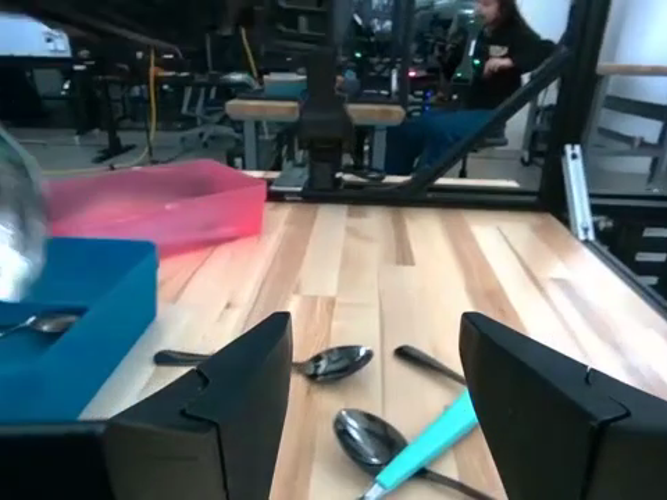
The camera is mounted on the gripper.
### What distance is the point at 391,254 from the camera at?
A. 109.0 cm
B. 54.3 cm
B.

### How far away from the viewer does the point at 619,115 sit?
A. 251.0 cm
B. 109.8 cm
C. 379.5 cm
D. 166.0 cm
C.

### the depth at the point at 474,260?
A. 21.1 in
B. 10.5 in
A.

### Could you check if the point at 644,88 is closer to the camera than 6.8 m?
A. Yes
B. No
A.

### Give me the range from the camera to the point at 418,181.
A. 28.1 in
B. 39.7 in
A.

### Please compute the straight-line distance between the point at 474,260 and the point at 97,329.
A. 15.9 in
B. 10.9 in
A.

